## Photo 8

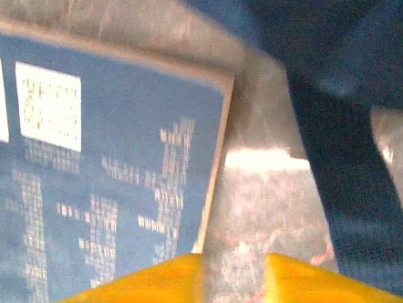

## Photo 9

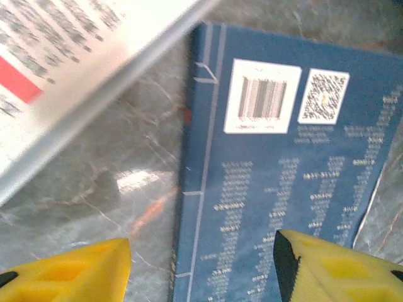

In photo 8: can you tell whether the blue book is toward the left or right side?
left

